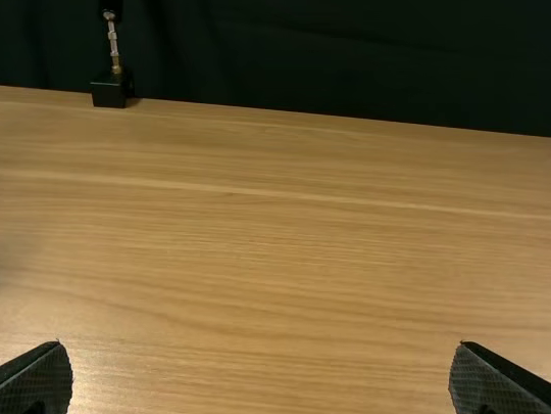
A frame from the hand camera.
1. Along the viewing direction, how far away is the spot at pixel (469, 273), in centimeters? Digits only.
34.6
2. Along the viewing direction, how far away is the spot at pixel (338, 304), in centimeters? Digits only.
30.1
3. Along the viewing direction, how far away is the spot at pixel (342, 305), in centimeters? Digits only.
30.1
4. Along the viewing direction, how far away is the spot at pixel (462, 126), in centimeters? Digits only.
69.7
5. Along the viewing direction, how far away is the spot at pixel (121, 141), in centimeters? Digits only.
47.8
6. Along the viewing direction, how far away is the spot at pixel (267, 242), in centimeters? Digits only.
35.2
